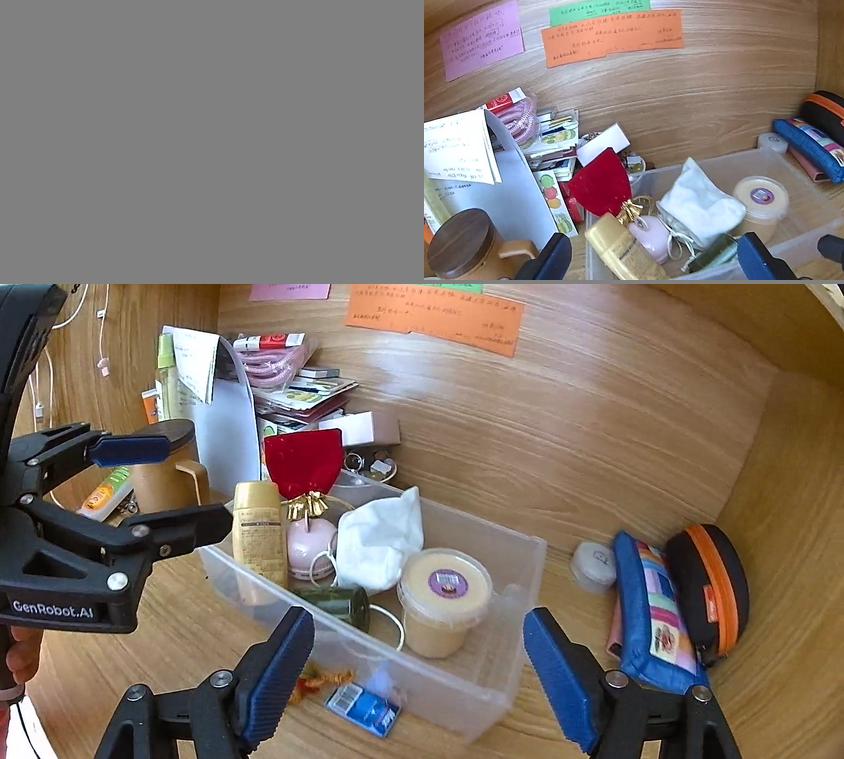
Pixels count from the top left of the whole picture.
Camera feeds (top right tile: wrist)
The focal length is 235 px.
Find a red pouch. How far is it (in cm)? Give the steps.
Pixel: (601, 185)
Opposite edges: (587, 165), (631, 220)
Size in the image = √((631 − 587)² + (220 − 165)²) = 70 px
Real size ≈ 7.9 cm
Depth = focal length × real size ÷ size in the image = 235 × 7.9 ÷ 70 = 26.5 cm
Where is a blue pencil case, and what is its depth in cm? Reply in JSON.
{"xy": [814, 149], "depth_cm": 33.4}
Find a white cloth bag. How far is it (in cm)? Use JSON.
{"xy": [701, 204], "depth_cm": 24.4}
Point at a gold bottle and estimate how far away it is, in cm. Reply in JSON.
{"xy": [628, 257], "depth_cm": 19.9}
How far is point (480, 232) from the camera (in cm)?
16.5
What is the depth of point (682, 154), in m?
0.423
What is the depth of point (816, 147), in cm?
33.2
